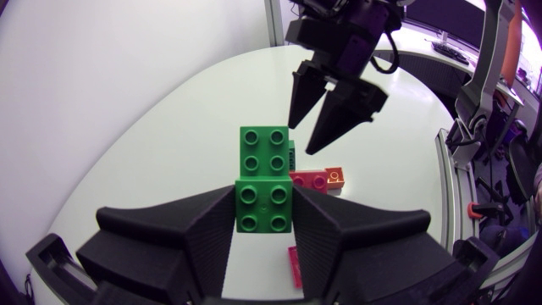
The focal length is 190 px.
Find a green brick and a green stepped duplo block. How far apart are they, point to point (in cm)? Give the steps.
Green brick: at (264, 160), depth ≈ 12.1 cm
Green stepped duplo block: at (262, 193), depth ≈ 10.3 cm
Difference across the image ≈ 1.6 cm
Depth difference = 12.1 - 10.3 = 1.8 cm
Distance = √(difference across the image² + depth difference²) = √(1.6² + 1.8²) = 2.4 cm
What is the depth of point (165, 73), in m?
0.646
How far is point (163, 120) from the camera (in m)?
0.537
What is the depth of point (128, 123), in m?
0.559
